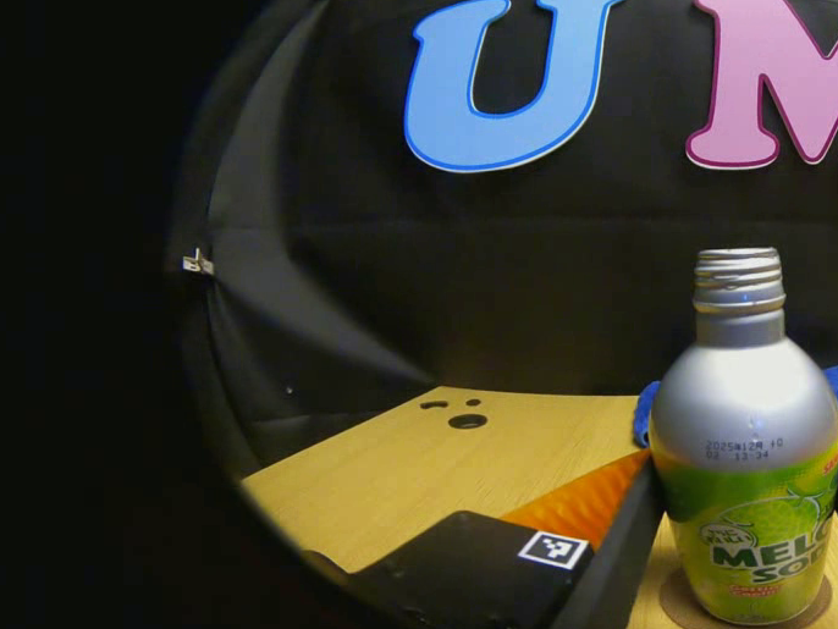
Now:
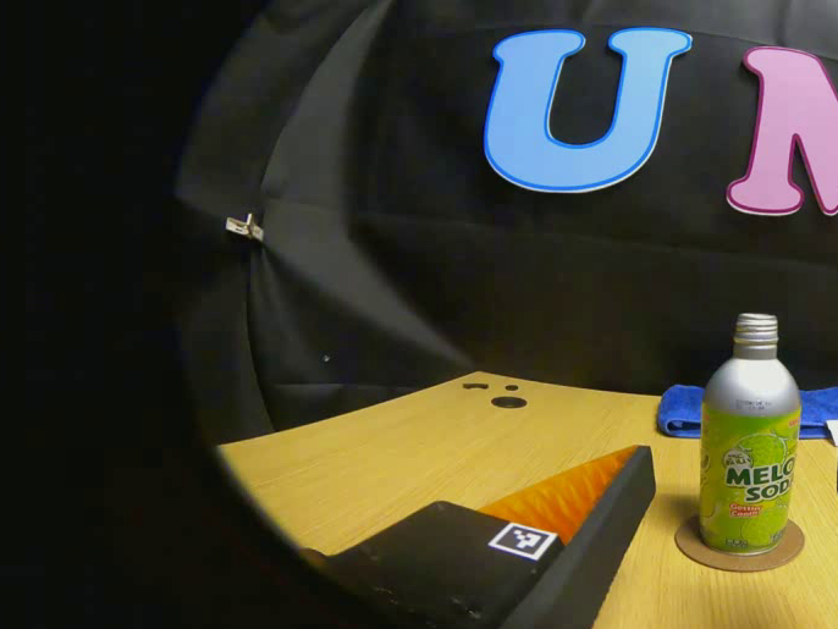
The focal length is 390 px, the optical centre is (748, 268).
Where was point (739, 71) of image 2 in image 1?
[690, 12]
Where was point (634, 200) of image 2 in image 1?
[581, 171]
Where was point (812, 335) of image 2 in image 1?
[803, 309]
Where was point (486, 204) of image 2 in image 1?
[419, 197]
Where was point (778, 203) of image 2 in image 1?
[750, 154]
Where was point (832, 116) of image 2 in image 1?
[804, 53]
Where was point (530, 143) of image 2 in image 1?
[453, 120]
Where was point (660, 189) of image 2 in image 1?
[609, 155]
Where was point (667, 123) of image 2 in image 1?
[608, 76]
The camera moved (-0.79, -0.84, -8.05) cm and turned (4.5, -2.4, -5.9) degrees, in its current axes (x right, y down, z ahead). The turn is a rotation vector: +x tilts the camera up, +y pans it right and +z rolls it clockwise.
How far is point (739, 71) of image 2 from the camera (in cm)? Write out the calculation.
Same point in image 1: (690, 12)
Lens distortion: too large to triangulate
Depth ~ 46.4 cm
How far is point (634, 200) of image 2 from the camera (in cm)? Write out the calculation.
Same point in image 1: (581, 171)
Lens distortion: too large to triangulate
Depth ~ 46.3 cm
